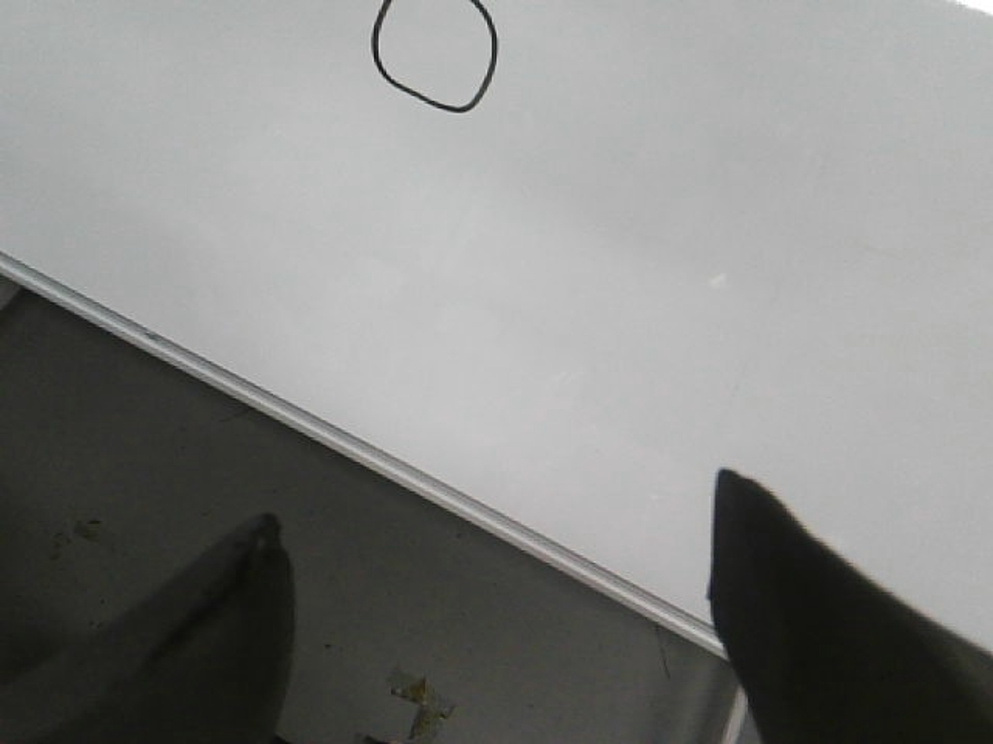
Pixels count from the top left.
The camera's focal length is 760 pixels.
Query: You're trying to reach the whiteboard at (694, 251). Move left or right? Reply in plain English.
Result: With respect to the fingers, the whiteboard is located on the right.
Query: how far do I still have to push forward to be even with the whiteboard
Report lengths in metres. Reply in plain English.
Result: Depth-wise, along the approach, the whiteboard lies in front of the fingers by 0.247 m.
